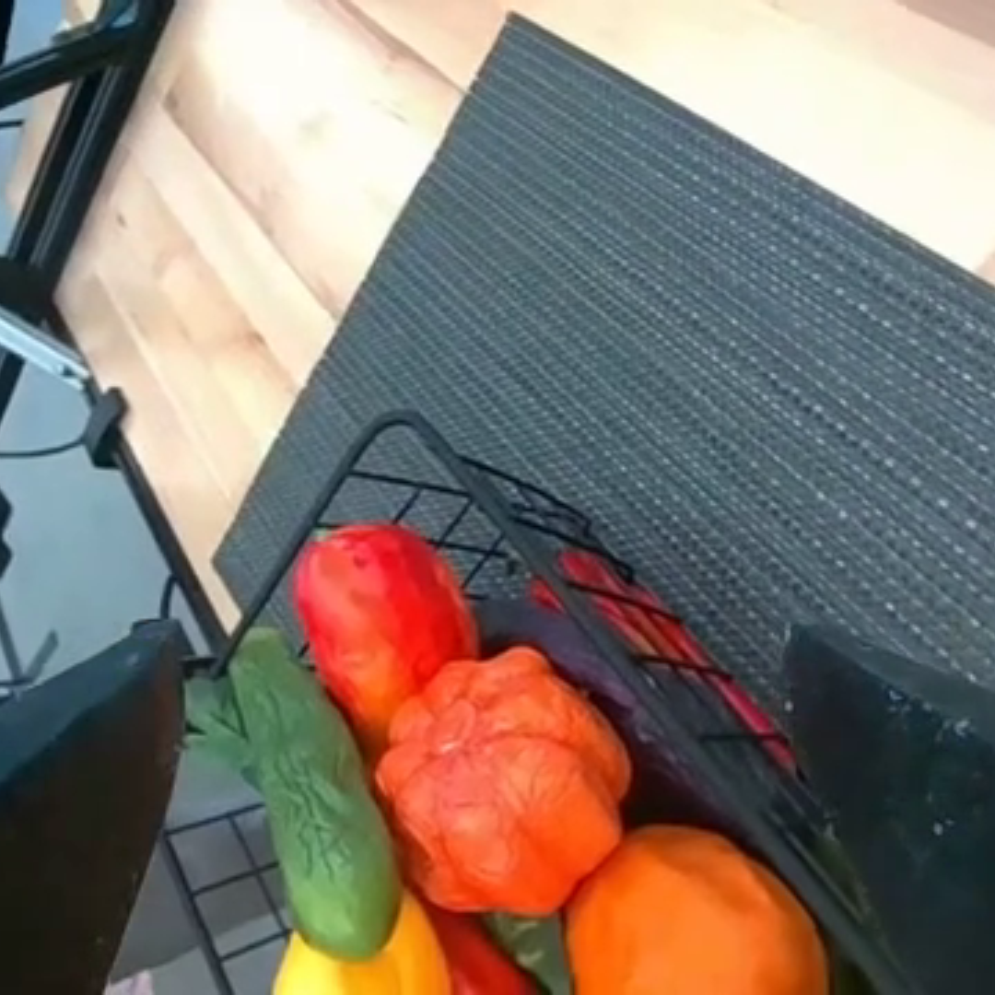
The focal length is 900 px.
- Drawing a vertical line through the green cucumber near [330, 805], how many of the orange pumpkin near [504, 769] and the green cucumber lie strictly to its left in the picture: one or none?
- none
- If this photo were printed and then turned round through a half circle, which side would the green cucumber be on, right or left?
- right
